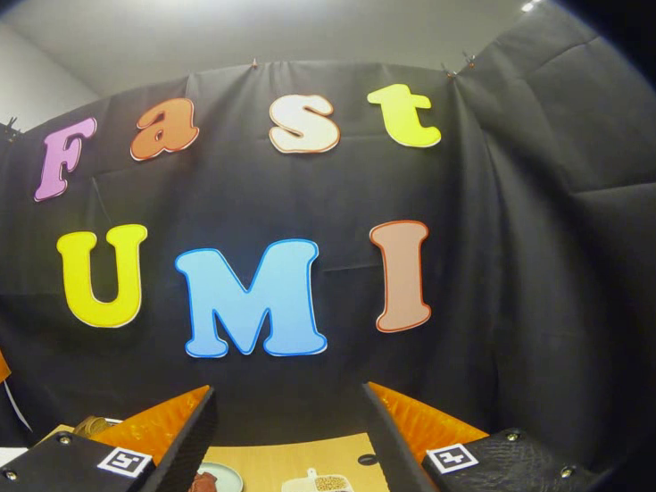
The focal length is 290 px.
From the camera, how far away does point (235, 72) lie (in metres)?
0.744

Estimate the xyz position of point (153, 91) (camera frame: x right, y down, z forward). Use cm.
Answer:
(-54.7, -60.9, 68.7)

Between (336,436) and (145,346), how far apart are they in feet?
1.894

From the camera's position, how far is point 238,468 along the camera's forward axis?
1.537 ft

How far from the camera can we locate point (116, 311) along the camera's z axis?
549 millimetres

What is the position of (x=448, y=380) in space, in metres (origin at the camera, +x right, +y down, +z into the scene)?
(0.355, 0.413, 0.670)

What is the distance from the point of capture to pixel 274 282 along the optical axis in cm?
62.1

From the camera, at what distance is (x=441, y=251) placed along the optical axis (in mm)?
706

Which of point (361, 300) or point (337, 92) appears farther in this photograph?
point (337, 92)

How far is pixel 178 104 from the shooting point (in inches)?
26.88

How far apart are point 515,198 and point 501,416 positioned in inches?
27.23

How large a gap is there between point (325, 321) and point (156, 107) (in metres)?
0.865

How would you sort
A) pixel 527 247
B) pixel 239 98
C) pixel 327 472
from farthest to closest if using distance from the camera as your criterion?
pixel 239 98 → pixel 527 247 → pixel 327 472

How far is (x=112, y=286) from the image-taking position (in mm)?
558

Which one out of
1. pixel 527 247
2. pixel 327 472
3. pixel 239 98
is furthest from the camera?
pixel 239 98

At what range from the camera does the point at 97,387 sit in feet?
1.633

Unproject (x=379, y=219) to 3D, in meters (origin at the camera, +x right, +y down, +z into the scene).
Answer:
(0.128, -0.075, 0.689)

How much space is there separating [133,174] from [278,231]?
0.443 metres

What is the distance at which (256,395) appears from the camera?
58.8 centimetres

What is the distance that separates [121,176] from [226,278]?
1.471 feet

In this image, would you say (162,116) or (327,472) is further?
(162,116)

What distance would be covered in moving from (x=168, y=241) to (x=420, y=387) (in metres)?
0.797
